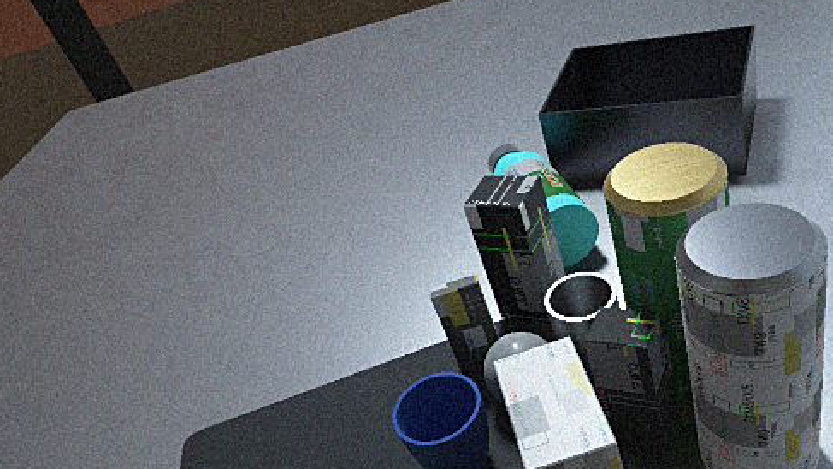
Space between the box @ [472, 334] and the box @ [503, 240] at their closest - 2.8 centimetres
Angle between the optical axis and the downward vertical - 57°
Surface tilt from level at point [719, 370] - 90°
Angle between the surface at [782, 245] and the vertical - 90°
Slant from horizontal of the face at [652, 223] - 89°
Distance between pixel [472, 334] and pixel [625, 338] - 11.9 centimetres
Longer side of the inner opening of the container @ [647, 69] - 13.9 centimetres
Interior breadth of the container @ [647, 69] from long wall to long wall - 10.4 centimetres
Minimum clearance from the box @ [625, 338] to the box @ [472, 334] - 7.9 centimetres
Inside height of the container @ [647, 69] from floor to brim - 6.0 centimetres
